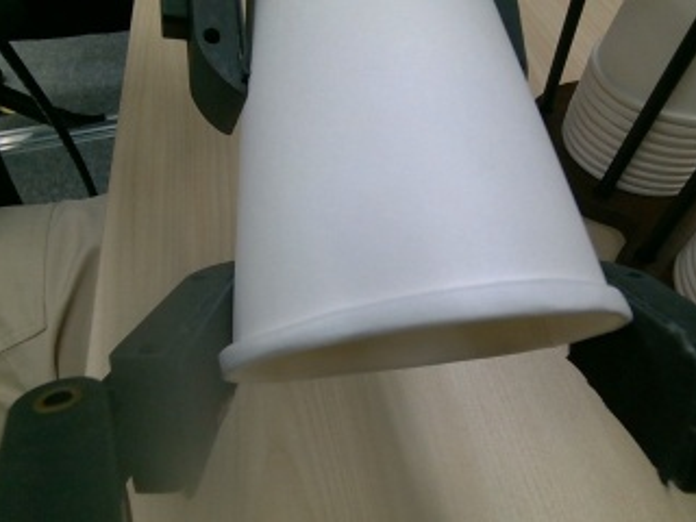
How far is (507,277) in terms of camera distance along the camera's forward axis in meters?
0.058

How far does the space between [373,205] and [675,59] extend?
168 mm

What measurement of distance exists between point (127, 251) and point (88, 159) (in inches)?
43.12

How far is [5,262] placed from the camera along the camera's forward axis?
0.279 meters

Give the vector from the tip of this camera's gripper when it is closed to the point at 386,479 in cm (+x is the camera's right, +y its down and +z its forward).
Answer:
(0.0, 7.0, 5.1)

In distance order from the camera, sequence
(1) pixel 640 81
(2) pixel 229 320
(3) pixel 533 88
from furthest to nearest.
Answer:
1. (3) pixel 533 88
2. (1) pixel 640 81
3. (2) pixel 229 320

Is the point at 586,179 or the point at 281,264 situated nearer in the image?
the point at 281,264

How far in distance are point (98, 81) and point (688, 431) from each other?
1601 millimetres

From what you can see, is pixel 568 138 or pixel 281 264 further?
pixel 568 138

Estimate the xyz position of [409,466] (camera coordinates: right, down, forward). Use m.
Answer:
(0.022, 0.072, 0.165)

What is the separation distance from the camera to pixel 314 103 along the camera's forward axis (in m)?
0.070

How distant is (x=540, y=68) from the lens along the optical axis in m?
0.301

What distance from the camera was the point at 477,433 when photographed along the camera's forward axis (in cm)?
17.1

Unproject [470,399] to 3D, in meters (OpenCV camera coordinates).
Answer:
(0.047, 0.053, 0.178)

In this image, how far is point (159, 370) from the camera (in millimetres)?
66

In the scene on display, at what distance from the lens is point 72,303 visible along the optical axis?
0.278m

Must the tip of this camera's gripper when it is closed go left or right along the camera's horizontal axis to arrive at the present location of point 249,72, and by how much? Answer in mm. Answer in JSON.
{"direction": "left", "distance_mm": 30}

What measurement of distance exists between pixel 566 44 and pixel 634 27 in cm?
4.2

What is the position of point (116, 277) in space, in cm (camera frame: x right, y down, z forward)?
(-10.4, 0.7, 21.7)

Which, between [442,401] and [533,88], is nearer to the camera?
[442,401]

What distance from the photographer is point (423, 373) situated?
0.606ft

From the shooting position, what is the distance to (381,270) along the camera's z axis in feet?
0.192

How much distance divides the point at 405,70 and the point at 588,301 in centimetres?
4.1

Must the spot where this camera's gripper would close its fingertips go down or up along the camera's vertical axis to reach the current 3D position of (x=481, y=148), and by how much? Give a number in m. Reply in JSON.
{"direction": "up", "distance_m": 0.022}

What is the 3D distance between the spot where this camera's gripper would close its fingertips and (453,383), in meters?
0.086

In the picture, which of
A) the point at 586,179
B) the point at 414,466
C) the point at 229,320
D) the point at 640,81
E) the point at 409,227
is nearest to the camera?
the point at 409,227
